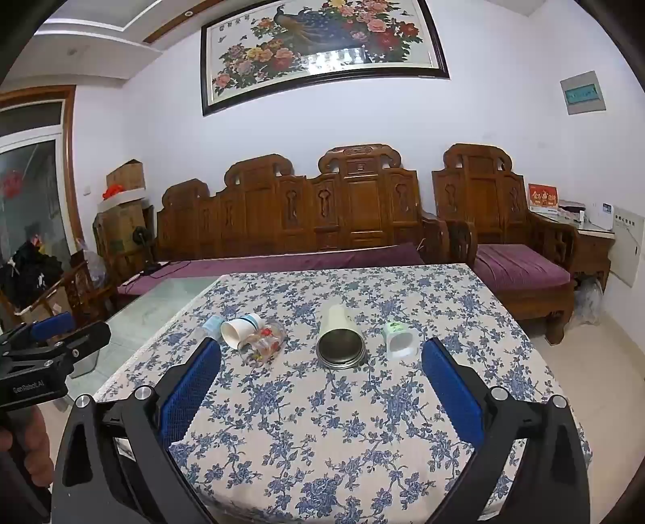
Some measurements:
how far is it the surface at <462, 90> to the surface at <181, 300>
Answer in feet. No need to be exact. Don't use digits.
seven feet
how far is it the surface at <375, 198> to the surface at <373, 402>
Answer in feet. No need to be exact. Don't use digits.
four feet
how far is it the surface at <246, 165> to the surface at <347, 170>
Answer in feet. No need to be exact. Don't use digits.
two feet
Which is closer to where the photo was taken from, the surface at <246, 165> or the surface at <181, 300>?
the surface at <181, 300>
